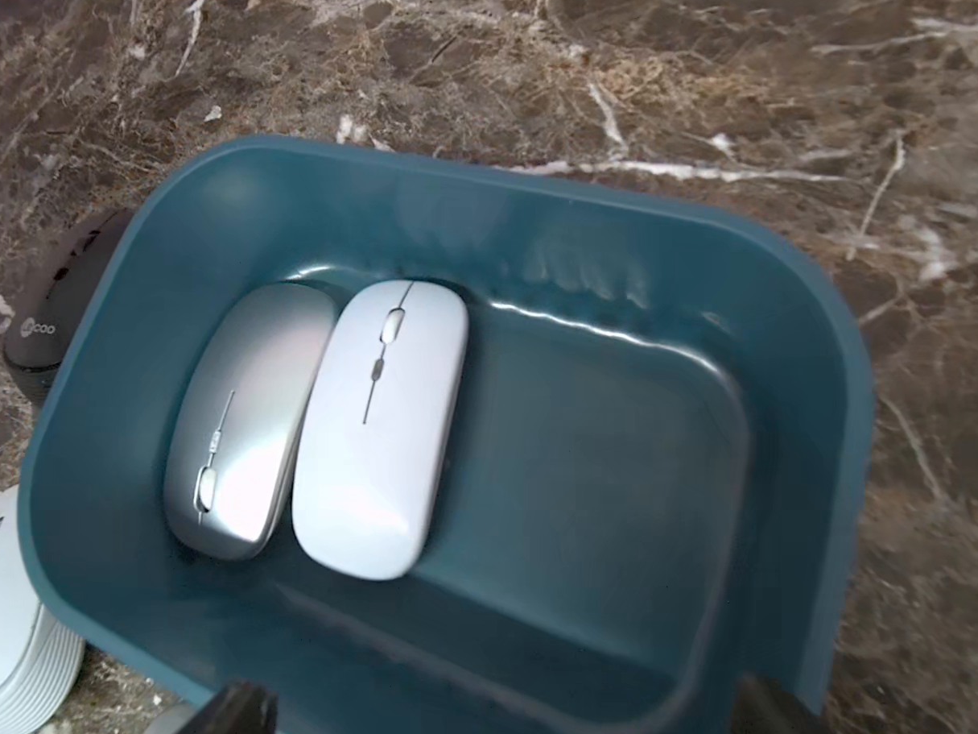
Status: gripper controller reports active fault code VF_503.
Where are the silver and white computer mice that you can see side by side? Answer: In the teal plastic bin
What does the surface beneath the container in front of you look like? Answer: It is a brown, marble-like surface with white veins.
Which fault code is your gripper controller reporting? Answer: My gripper controller is reporting fault code VF_503.
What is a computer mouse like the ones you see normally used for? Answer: Moving a pointer and clicking on a computer
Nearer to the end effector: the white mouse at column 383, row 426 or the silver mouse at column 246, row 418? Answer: The white mouse.
